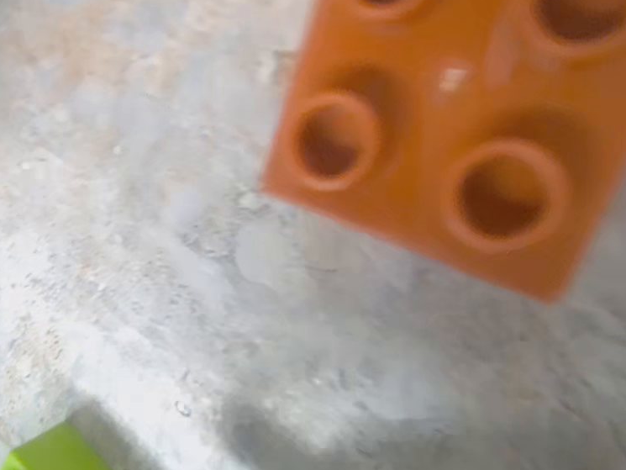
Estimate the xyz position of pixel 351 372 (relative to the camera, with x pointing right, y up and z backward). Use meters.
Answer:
(0.005, -0.023, -0.110)

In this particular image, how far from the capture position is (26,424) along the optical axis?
0.137 metres

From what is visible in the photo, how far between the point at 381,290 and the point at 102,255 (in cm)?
6.2

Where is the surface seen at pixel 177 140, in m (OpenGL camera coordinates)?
(-0.029, 0.018, -0.116)

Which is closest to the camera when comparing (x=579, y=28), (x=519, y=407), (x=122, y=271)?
(x=579, y=28)

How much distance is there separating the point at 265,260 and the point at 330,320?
1.6 centimetres

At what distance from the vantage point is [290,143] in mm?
63

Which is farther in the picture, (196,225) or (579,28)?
(196,225)

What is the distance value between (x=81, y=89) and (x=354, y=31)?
8.2cm

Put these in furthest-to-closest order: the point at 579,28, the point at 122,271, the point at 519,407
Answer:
the point at 122,271, the point at 519,407, the point at 579,28

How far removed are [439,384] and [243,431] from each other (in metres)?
0.039

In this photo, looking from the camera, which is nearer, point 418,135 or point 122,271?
point 418,135

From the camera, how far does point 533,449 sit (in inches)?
4.05

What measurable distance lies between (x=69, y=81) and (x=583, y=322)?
4.23 inches

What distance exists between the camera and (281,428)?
0.115m

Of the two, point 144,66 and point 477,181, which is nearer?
point 477,181

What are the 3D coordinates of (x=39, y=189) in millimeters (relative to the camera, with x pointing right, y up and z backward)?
(-68, 10, -129)

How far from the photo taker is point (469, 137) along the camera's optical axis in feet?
0.201

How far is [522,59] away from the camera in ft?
0.195

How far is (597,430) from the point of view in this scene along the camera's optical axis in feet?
0.329

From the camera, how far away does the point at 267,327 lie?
114 mm

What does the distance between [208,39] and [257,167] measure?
0.086 feet

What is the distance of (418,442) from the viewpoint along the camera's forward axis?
0.108 meters
